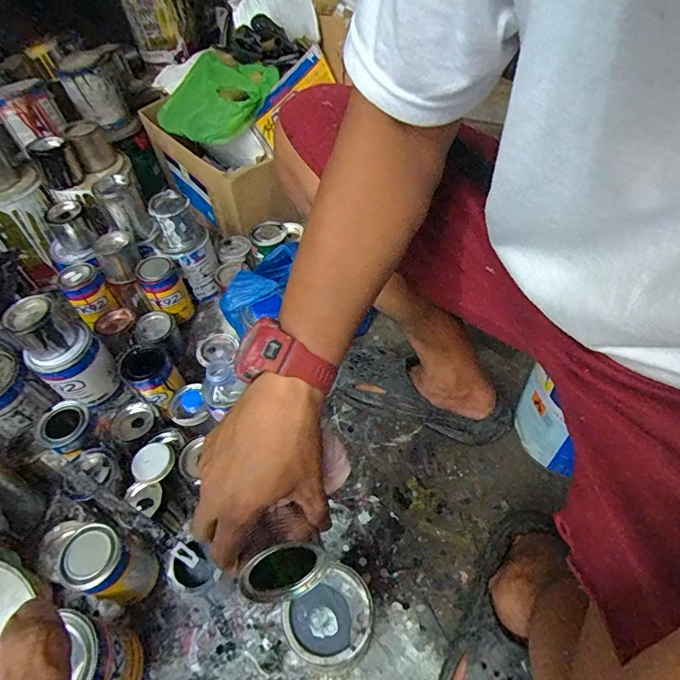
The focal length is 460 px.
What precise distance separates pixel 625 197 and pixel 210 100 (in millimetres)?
860

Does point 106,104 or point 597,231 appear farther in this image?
point 106,104

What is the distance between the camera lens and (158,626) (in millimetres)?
592

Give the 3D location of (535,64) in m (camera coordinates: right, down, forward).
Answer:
(0.104, -0.146, 0.242)

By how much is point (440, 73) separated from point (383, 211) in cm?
9.5

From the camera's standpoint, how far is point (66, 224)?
824 mm

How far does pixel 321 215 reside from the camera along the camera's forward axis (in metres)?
0.351

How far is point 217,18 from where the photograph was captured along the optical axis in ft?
4.273

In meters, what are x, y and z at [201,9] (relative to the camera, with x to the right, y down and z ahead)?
(-0.378, -0.899, 1.246)

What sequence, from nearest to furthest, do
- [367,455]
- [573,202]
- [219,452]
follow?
1. [573,202]
2. [219,452]
3. [367,455]

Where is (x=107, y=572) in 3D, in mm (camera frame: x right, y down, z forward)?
(-263, 263, 517)

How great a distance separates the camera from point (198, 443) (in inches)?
25.34

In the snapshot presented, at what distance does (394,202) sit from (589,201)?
13.3 cm

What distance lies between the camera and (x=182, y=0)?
114.9 centimetres

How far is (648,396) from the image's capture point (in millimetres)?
325

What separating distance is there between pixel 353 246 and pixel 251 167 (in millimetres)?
657

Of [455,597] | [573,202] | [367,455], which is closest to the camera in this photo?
[573,202]

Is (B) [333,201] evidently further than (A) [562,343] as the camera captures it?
No

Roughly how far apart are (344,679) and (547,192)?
57.5 centimetres

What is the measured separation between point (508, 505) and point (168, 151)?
0.972 m

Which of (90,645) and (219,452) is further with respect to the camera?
(90,645)

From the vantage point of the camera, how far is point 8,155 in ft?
2.965

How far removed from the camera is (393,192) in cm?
34.1
